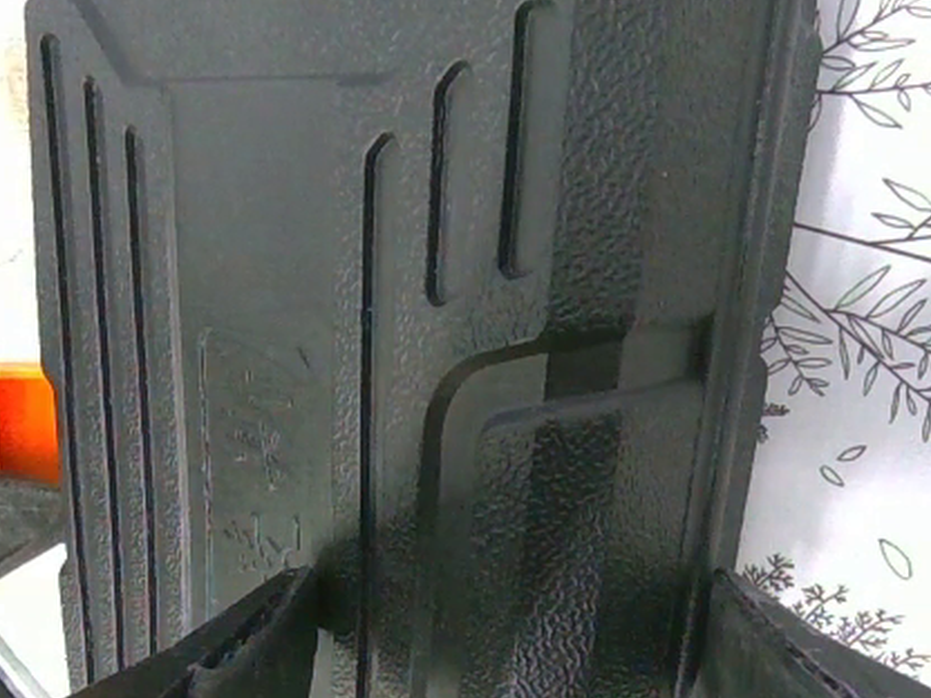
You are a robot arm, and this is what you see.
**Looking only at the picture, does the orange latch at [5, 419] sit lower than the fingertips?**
No

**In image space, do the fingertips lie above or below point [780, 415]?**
Below

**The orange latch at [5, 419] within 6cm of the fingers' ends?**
No

